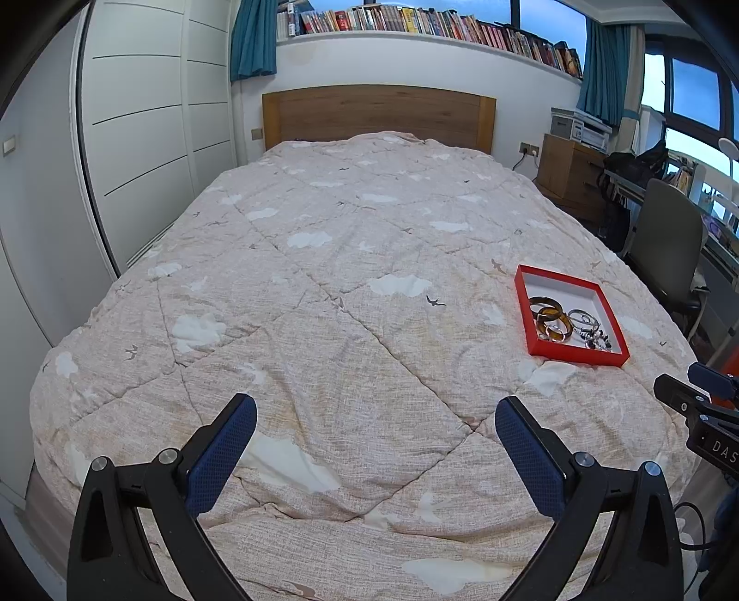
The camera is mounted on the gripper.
**From the camera, how far is the surface at column 151, row 197? Answer in a sentence.**
The estimated depth of the surface at column 151, row 197 from the camera is 888 mm.

**From the camera, how far is the surface at column 490, row 360? Answer in a sentence.**
The estimated depth of the surface at column 490, row 360 from the camera is 373 mm.

**From the camera, how far is the surface at column 154, row 165? Answer in a sentence.**
The estimated depth of the surface at column 154, row 165 from the camera is 850 mm.

**From the camera, how far is the surface at column 442, row 176? Answer in a sentence.**
The estimated depth of the surface at column 442, row 176 from the camera is 1108 mm.

